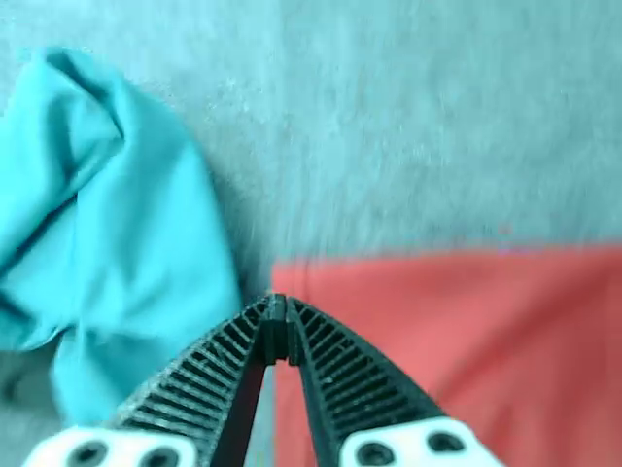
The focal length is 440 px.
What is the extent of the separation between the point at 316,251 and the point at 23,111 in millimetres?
149

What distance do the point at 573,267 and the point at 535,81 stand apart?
10.2 centimetres

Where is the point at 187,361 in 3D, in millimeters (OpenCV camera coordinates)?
(-25, 28, 96)

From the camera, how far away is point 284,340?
117mm

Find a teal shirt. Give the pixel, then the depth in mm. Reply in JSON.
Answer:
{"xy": [97, 224], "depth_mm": 195}

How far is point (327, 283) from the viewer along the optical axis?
231mm

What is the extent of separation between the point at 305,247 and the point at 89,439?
0.554ft

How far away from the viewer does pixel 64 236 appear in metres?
0.202

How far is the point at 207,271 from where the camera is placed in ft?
0.674

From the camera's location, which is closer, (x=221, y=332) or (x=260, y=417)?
(x=221, y=332)

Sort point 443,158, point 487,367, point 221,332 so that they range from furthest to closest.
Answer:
point 443,158
point 487,367
point 221,332

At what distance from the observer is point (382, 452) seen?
7.4 cm

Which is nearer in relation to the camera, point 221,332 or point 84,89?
point 221,332

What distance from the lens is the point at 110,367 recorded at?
0.201 m

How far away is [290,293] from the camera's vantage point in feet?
0.761

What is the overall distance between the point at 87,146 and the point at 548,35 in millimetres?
247

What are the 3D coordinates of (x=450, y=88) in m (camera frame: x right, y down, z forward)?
(0.083, -0.079, 0.245)

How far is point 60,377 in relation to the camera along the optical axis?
7.74 inches
